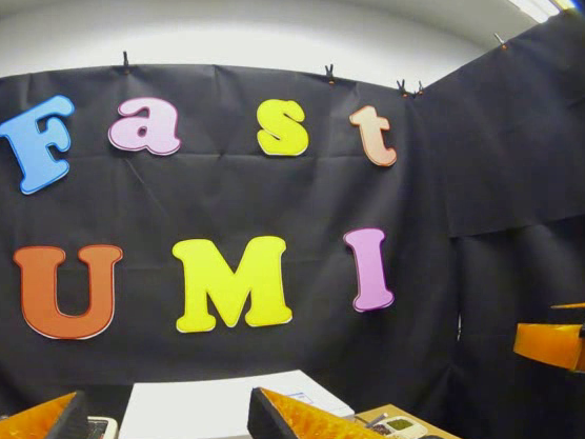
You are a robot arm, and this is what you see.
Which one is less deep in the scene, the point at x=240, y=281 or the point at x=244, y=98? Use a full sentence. Measured from the camera, the closer of the point at x=240, y=281 and the point at x=244, y=98 is the point at x=240, y=281.
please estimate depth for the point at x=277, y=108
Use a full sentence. The camera sees the point at x=277, y=108 at a depth of 45.6 inches.
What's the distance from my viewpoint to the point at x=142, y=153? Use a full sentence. In camera coordinates, the point at x=142, y=153 has a depth of 36.2 inches.
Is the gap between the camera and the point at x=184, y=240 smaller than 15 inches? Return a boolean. False
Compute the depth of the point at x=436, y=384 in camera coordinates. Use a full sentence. Looking through the camera, the point at x=436, y=384 is about 40.0 inches away.
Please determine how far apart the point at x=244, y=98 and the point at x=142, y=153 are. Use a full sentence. The actual distance between the point at x=244, y=98 and the point at x=142, y=153 is close to 17.2 inches.
